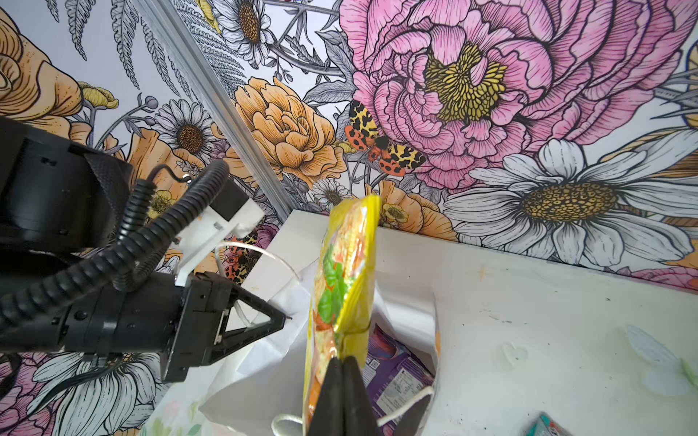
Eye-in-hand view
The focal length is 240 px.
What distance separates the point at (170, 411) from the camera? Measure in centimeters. 47.8 centimeters.
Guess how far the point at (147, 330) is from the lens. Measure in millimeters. 174 millimeters or so.
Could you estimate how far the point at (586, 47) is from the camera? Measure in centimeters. The camera is 23.5 centimeters from the point at (586, 47).
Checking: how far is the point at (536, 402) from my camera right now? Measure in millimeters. The point at (536, 402) sits about 336 millimeters away.
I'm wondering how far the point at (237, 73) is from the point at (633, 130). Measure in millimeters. My estimate is 572 millimeters.
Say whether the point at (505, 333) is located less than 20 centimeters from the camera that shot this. No.
